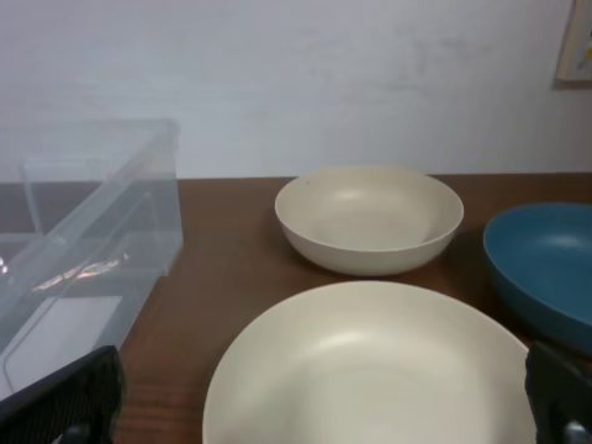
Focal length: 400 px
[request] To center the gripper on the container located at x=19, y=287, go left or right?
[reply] left
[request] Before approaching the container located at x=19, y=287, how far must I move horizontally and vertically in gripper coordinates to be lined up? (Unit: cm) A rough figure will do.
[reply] 15 left / 4 down
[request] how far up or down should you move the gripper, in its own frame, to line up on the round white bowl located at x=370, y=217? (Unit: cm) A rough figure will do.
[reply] 13 down
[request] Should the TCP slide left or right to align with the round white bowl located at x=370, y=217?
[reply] right
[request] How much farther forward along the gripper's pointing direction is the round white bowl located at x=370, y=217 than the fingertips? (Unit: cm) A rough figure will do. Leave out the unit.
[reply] 39
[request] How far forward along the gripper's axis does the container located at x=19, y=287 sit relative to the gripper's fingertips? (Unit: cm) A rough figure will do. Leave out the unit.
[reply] 9
